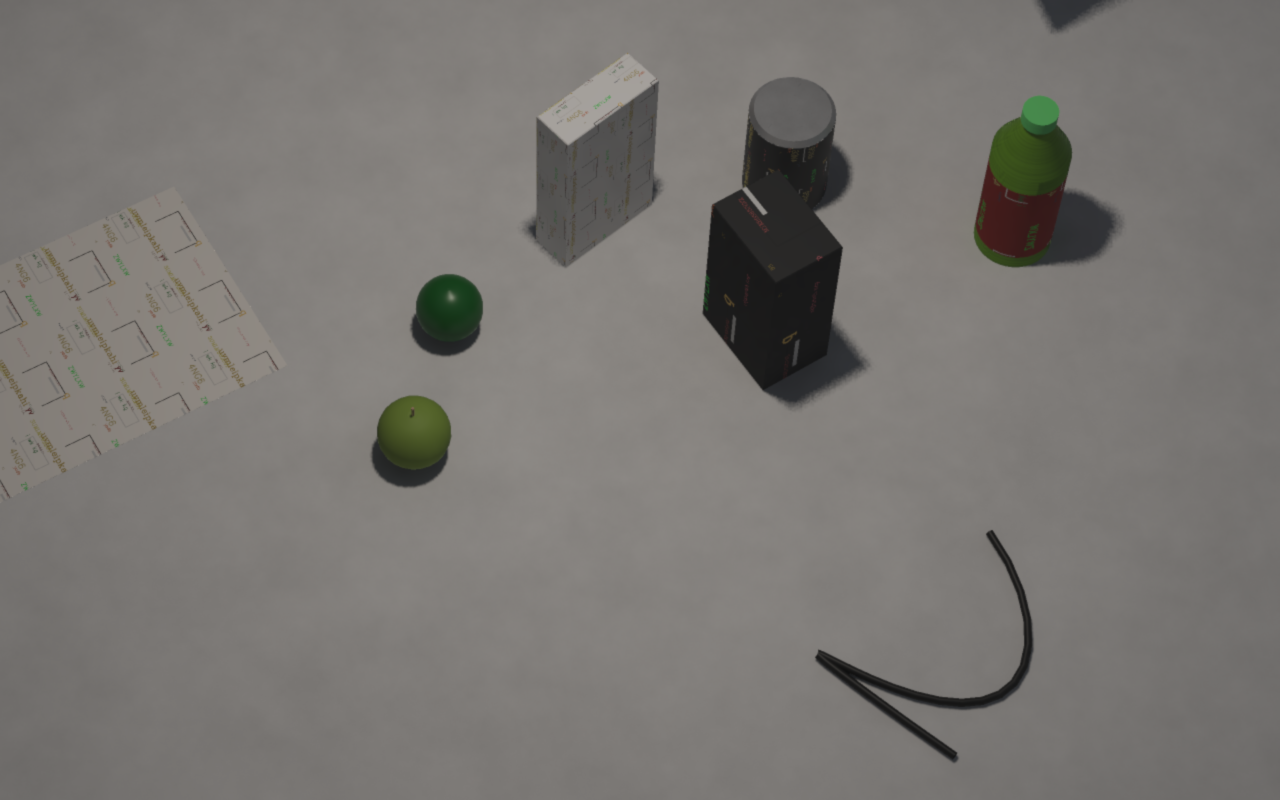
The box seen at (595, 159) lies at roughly 2.64 m from the camera.
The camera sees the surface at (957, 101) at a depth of 2.84 m.
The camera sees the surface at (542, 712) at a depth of 2.52 m.
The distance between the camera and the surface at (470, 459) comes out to 2.64 m.
